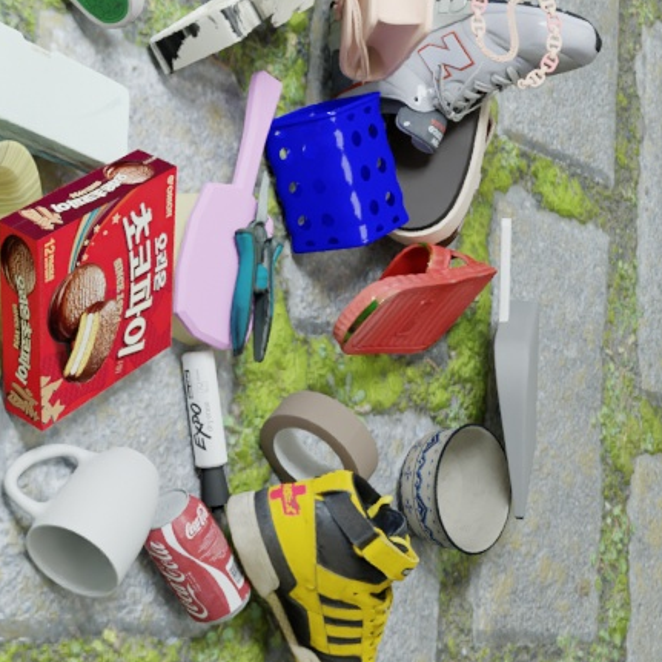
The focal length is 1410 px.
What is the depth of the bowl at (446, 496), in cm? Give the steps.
Edge pixels: (467, 423), (467, 553)
Real size across the line of sight ≈ 11.7 cm
Apparent size = 553 − 423 = 130 px
Distance = focal length × real size ÷ apparent size = 1410 × 11.7 ÷ 130 = 126.9 cm
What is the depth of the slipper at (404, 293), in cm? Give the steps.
Edge pixels: (351, 354), (456, 250)
Real size across the line of sight ≈ 12.9 cm
Apparent size = √((456 − 351)² + (354 − 250)²) = 148 px
Distance = focal length × real size ÷ apparent size = 1410 × 12.9 ÷ 148 = 122.9 cm
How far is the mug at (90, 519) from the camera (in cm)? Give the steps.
Edge pixels: (3, 488), (159, 488)
Real size across the line of sight ≈ 10.8 cm
Apparent size = 159 − 3 = 156 px
Distance = focal length × real size ÷ apparent size = 1410 × 10.8 ÷ 156 = 97.6 cm
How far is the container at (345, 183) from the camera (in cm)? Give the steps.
Edge pixels: (316, 103), (351, 249)
Real size across the line of sight ≈ 12.5 cm
Apparent size = √((351 − 316)² + (249 − 103)²) = 150 px
Distance = focal length × real size ÷ apparent size = 1410 × 12.5 ÷ 150 = 117.5 cm
